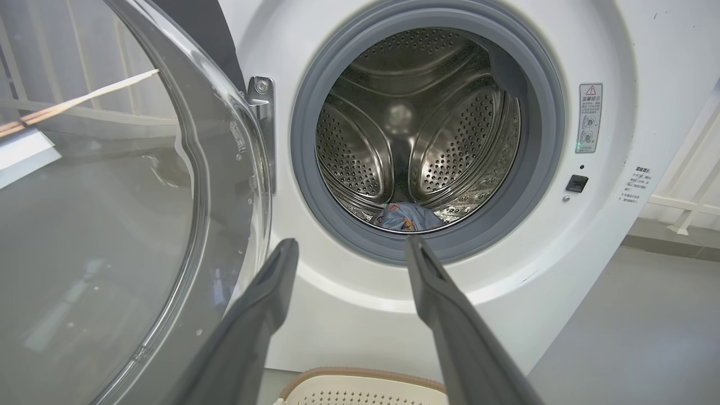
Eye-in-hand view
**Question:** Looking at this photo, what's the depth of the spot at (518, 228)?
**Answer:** 374 mm

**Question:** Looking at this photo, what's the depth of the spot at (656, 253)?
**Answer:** 1090 mm

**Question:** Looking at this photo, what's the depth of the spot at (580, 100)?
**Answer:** 298 mm

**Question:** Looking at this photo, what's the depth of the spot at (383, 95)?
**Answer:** 604 mm

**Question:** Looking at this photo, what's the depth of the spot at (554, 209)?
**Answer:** 356 mm

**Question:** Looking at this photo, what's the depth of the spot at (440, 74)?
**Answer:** 574 mm

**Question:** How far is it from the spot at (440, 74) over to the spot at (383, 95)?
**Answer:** 125 mm

